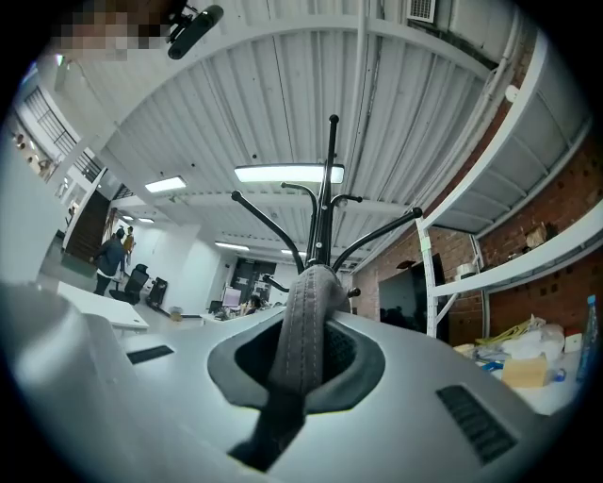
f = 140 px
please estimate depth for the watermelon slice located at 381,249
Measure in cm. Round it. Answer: No watermelon slice in view, so I can't say.
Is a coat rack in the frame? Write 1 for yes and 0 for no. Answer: 1
